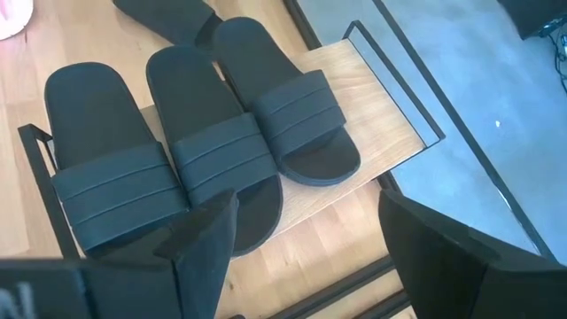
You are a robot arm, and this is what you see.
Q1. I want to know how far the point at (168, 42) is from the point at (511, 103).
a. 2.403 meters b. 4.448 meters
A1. a.

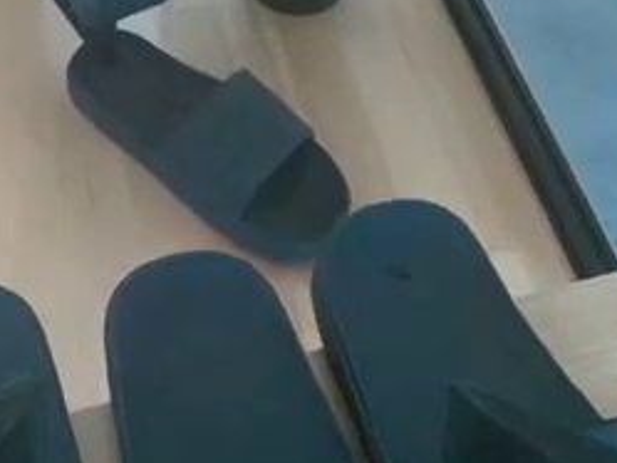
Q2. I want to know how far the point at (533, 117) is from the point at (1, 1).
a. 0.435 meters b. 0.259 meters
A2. a.

